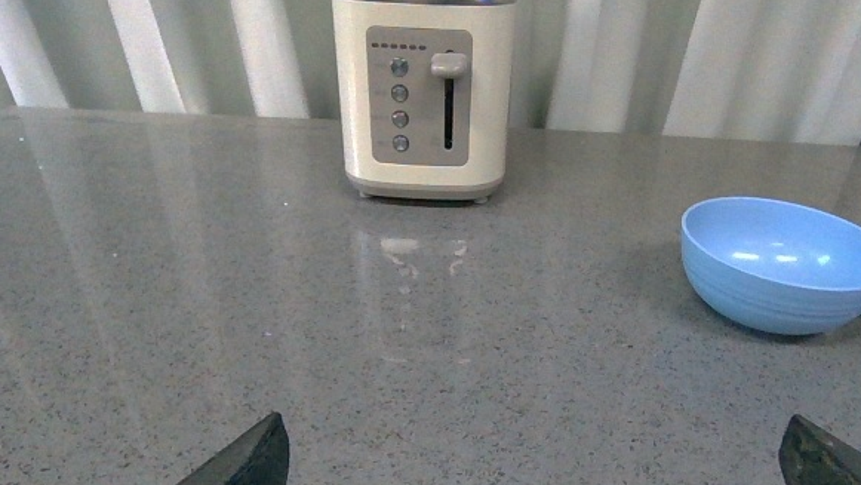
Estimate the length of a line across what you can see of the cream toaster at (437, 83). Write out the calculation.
Real size ≈ 14.2 cm
Edge pixels: (338, 80), (509, 86)
Size in the image = √((509 - 338)² + (86 - 80)²) = 171 px
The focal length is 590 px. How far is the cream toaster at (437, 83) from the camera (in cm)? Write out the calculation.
Distance = focal length × real size / size in the image = 590 × 14.2 / 171 = 49.0 cm
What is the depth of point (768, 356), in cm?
36.8
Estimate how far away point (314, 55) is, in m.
0.751
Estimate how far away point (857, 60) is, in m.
0.719
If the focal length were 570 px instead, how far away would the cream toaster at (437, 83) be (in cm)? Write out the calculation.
Distance = focal length × real size / size in the image = 570 × 14.2 / 171 = 47.3 cm
